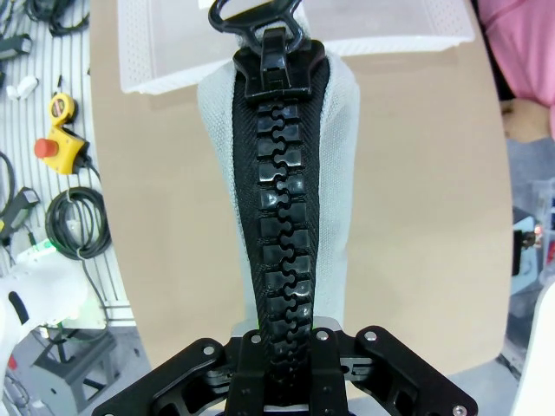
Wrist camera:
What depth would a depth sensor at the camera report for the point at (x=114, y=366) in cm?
approximately 141 cm

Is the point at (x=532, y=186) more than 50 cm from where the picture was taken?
yes

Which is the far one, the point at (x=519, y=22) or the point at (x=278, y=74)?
the point at (x=519, y=22)

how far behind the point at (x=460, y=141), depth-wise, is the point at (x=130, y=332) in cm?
approximately 101 cm

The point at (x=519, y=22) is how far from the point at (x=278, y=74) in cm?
approximately 52 cm

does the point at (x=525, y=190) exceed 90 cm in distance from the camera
yes

